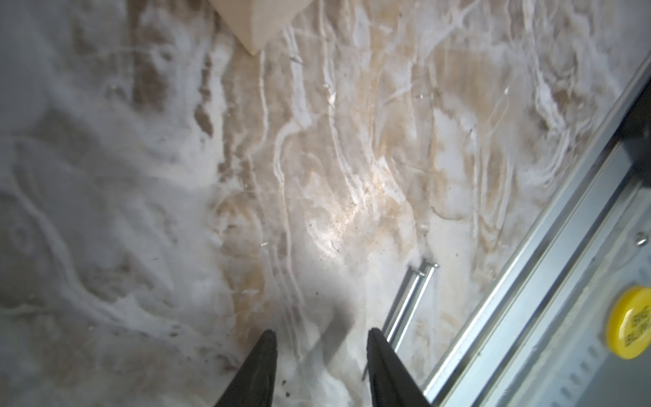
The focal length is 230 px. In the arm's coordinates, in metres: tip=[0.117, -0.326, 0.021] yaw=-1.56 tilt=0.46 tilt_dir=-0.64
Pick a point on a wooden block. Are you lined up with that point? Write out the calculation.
Wooden block: pixel (256, 19)
Spot straight below the gripper: (316, 329)
Error right in the image ~ -0.023 m
Error up in the image ~ 0.107 m
Image right, in the arm's axes = (cos(yaw), sin(yaw)) = (cos(-1.56), sin(-1.56)) = (0.011, -1.000)
Image up, in the arm's axes = (-sin(yaw), cos(yaw)) = (1.000, 0.011)
Move = error right * image right + error up * image up = -0.023 * (0.011, -1.000) + 0.107 * (1.000, 0.011) = (0.107, 0.024) m
New position = tip + move = (0.117, -0.326) + (0.107, 0.024) = (0.224, -0.302) m
Distance to move = sqrt(0.107**2 + 0.024**2) = 0.110 m
Lined up (within 0.02 m)? 0.110 >= 0.02, so no
